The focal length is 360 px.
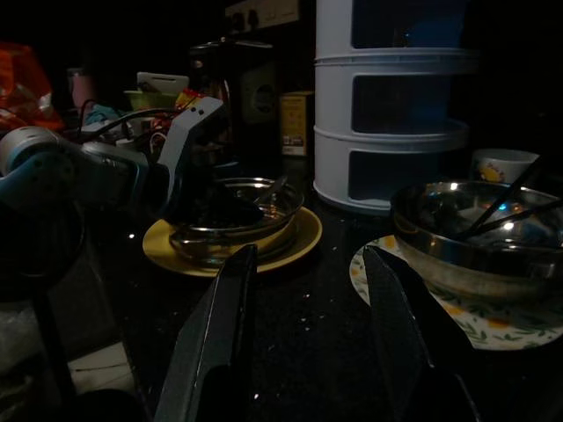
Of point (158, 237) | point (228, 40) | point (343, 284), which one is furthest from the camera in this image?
point (228, 40)

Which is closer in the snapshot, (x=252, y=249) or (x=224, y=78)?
(x=252, y=249)

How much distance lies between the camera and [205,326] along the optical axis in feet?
0.240

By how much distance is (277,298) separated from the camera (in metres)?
0.335

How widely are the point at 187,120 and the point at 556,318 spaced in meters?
0.365

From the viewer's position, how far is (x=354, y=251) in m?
0.413

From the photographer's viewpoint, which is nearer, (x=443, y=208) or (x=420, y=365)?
(x=420, y=365)

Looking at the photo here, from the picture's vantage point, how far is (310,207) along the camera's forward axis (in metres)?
0.546

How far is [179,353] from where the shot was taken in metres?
0.071

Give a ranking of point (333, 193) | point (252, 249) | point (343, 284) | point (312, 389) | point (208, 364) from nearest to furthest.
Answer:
1. point (208, 364)
2. point (252, 249)
3. point (312, 389)
4. point (343, 284)
5. point (333, 193)

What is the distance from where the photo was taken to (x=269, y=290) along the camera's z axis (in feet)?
1.138

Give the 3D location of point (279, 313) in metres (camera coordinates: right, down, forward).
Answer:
(-0.002, 0.095, 0.316)

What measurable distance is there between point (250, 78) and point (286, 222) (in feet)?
1.541

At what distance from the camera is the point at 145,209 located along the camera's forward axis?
1.183 feet

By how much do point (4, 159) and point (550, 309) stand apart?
45.2 centimetres

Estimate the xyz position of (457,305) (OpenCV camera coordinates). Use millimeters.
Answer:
(150, 83, 297)

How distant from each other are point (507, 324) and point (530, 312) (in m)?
0.027

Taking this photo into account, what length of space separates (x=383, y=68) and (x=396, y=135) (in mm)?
87

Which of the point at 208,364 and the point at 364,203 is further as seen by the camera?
the point at 364,203

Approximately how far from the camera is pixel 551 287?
26.0cm

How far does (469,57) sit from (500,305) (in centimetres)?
31.1

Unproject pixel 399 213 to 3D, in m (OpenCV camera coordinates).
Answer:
(0.111, 0.006, 0.330)

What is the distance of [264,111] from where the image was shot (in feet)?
2.563
